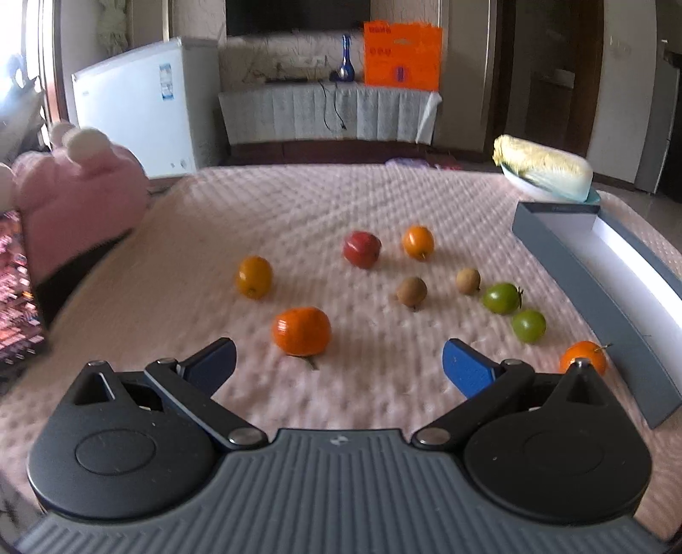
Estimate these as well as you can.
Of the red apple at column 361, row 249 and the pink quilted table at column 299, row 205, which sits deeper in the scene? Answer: The pink quilted table.
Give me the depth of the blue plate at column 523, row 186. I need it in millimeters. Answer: 440 mm.
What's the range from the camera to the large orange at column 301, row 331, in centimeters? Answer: 20.6 cm.
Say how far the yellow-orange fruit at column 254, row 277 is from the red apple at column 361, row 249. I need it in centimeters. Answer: 10.0 cm.
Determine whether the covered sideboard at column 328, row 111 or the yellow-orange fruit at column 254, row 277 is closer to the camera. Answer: The yellow-orange fruit.
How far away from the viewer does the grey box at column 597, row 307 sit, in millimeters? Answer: 219 mm.
